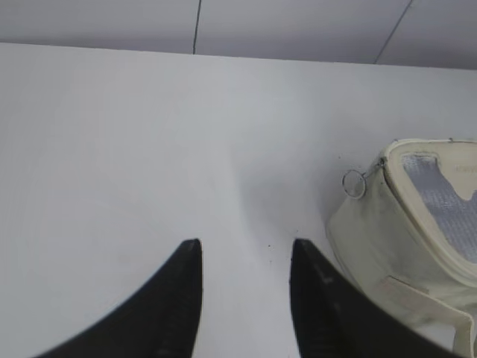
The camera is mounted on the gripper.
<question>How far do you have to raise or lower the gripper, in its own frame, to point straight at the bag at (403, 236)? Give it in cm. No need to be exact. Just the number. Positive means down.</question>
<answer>9</answer>
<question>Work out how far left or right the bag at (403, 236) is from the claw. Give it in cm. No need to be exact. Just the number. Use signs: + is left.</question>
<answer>-14</answer>
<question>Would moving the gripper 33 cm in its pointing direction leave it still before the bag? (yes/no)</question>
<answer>no</answer>
